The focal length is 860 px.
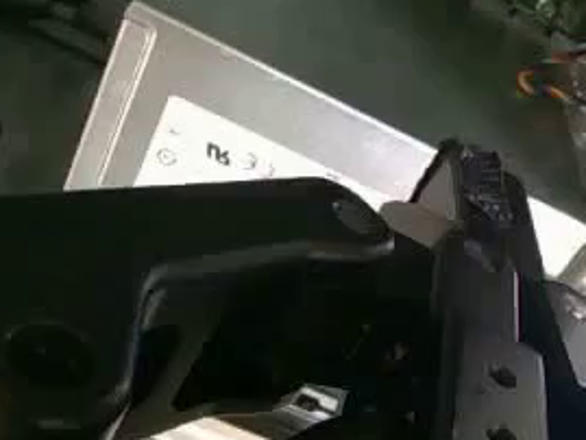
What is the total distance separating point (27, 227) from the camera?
87mm

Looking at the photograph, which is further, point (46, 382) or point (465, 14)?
point (465, 14)

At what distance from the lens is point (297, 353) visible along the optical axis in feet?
0.353

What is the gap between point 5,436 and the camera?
0.068 metres

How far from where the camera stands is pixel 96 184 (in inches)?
9.42

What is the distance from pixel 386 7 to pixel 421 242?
0.612 feet

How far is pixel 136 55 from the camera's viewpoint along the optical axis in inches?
8.59

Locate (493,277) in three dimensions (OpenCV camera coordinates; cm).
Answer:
(2.7, 0.8, 11.2)

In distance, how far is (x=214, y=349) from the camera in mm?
101

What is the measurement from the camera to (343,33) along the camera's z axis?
254mm

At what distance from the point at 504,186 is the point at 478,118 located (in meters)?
0.107

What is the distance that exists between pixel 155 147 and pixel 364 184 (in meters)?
0.054

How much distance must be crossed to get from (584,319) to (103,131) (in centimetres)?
14.8

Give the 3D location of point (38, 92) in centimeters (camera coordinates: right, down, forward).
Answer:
(-9.8, -5.0, 35.9)

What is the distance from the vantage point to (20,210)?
0.089 metres

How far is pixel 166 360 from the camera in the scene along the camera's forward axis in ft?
0.307

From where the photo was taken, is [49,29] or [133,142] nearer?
[133,142]

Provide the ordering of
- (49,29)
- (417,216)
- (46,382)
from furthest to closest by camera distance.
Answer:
1. (49,29)
2. (417,216)
3. (46,382)

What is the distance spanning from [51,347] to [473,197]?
0.262 feet

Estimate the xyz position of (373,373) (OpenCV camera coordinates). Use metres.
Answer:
(0.010, 0.020, 0.110)

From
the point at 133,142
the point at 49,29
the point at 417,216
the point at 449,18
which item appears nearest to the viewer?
the point at 417,216

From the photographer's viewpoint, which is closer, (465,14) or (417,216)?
(417,216)

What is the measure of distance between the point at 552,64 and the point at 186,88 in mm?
143
